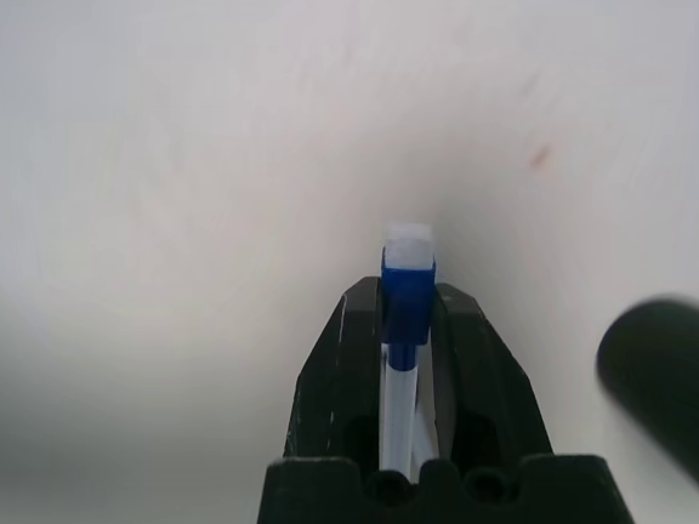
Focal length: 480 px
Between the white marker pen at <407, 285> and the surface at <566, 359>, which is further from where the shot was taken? The surface at <566, 359>
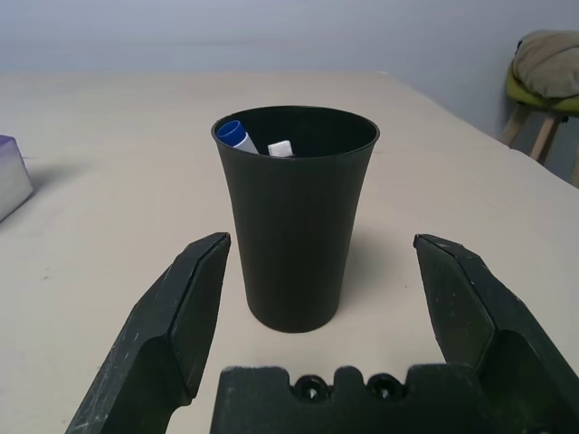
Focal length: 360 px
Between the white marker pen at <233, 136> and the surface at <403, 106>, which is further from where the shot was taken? The surface at <403, 106>
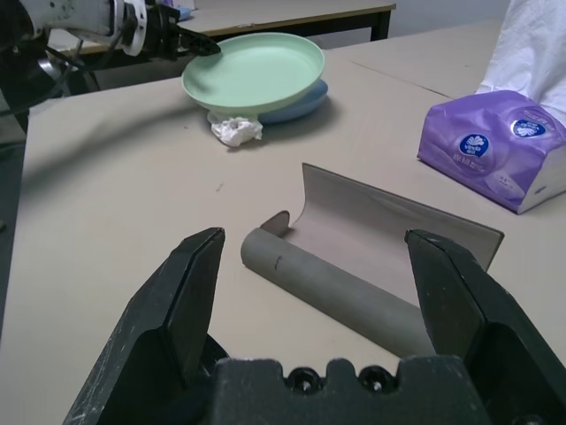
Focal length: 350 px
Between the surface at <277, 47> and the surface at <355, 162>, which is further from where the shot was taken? The surface at <277, 47>
